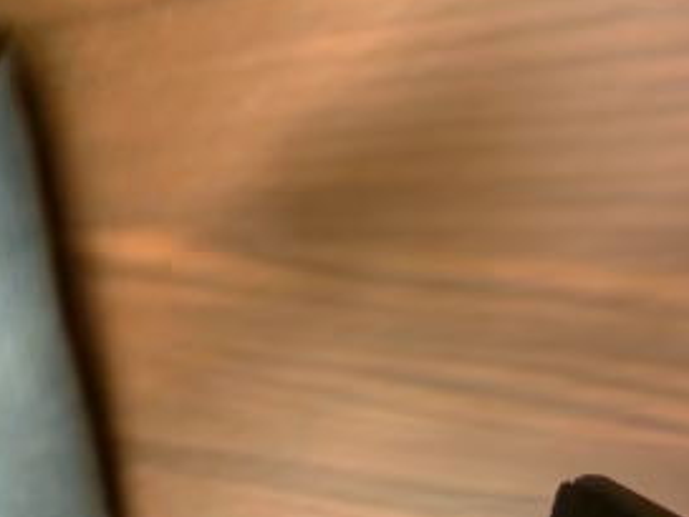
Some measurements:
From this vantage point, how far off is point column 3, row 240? about 23.8cm
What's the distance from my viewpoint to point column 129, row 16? about 24.1cm
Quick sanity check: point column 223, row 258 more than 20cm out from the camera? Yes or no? yes
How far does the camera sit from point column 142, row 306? about 26.2cm
